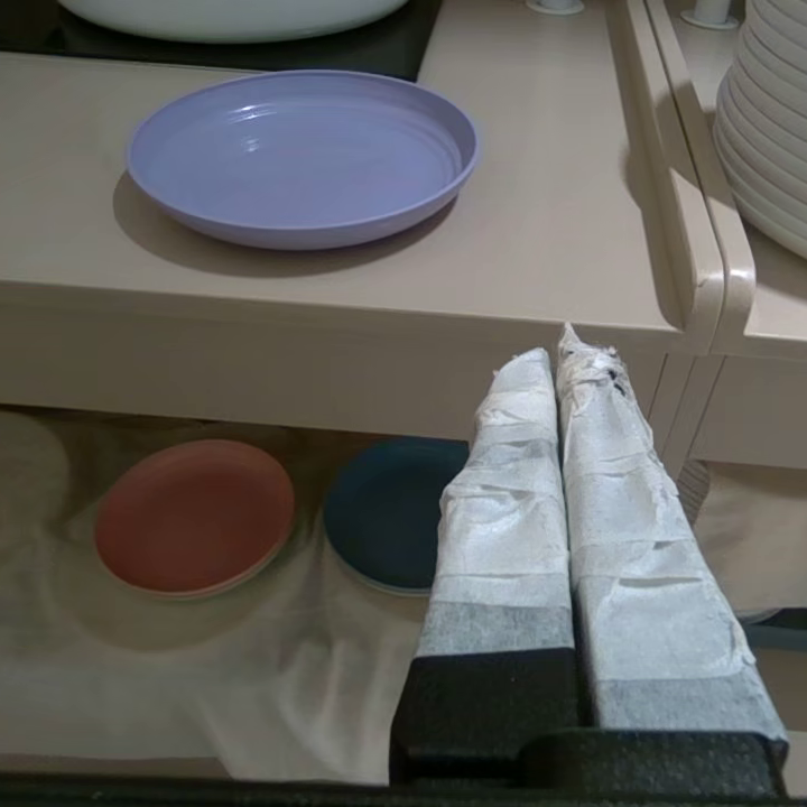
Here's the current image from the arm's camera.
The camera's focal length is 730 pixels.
- Which one is deeper in the image, the counter or the dark blue plate located at column 390, row 510?
- The dark blue plate
- Can the hand, opened 30 centimetres, get around the salmon-pink plate located at column 195, row 517?
- Yes
- From the camera, how far is the wrinkled white cloth (centimeters)?
- 67.2 centimetres
- Say how far the wrinkled white cloth is from the salmon-pink plate located at column 195, row 517. [centimeters]
- 20.9 centimetres
- distance the dark blue plate located at column 390, row 510 and the counter
[centimeters]
- 43.9 centimetres
- Compute the depth of the salmon-pink plate located at column 195, row 517 in camera coordinates. [centimeters]
- 74.9 centimetres
